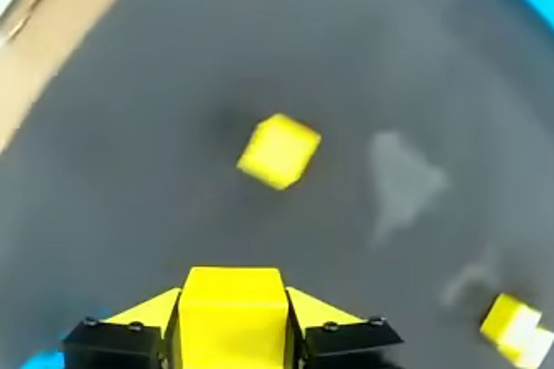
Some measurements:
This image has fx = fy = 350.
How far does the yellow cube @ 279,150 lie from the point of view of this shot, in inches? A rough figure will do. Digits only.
8
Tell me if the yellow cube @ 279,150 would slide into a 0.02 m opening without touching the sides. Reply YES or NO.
NO
